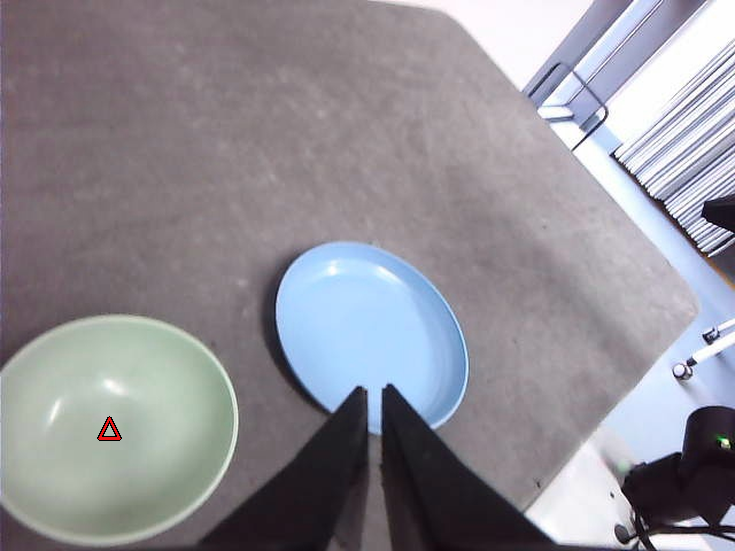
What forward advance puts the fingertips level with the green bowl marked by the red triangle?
Estimated 18.9 centimeters.
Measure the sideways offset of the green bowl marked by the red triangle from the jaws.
About 18.0 centimeters to the left, I think.
